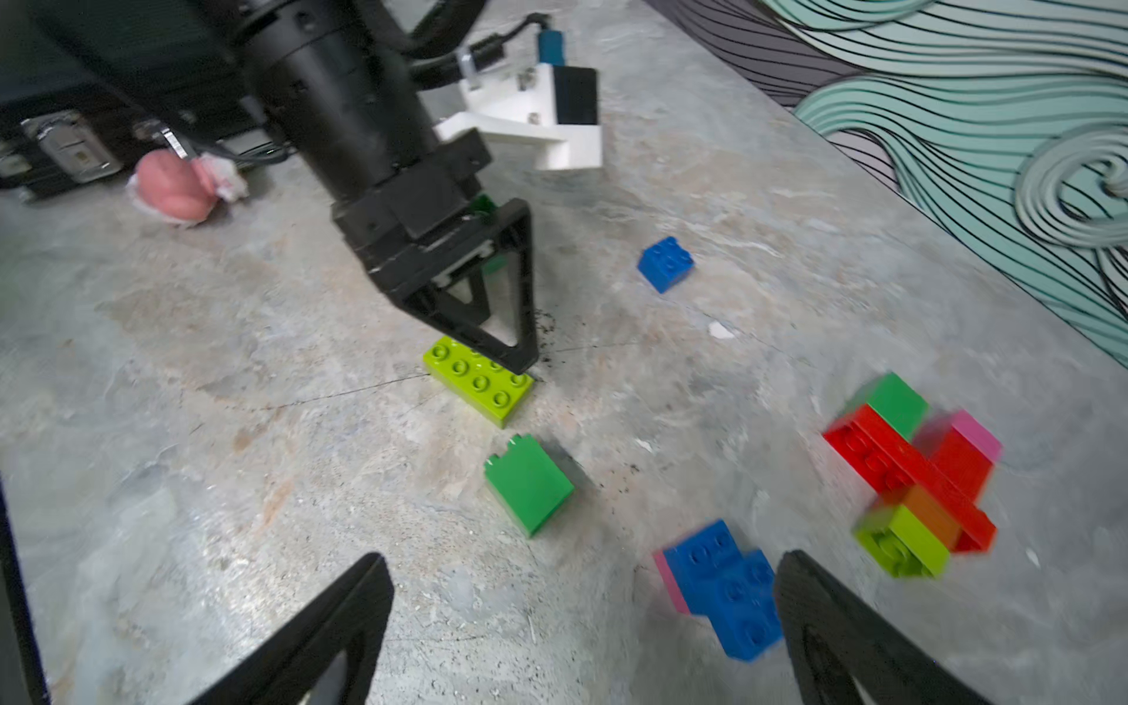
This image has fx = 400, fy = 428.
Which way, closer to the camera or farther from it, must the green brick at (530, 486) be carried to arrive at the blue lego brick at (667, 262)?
farther
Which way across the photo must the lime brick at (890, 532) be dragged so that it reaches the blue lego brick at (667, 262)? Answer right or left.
left
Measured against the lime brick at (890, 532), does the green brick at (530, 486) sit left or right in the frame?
left
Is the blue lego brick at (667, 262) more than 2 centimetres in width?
yes
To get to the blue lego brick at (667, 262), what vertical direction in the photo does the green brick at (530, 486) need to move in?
up
